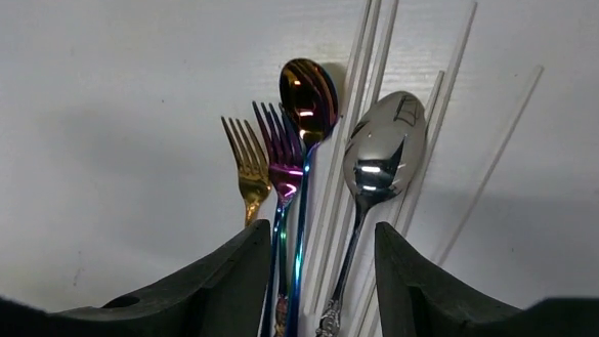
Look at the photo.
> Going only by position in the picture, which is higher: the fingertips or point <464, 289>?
the fingertips
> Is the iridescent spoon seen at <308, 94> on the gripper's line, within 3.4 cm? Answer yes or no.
yes
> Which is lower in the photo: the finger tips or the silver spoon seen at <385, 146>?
the finger tips
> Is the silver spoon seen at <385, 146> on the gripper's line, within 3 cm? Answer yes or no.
no
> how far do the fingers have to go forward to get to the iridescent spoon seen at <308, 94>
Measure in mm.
about 107 mm
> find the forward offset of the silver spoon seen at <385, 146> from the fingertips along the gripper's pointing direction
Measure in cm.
about 8.8 cm
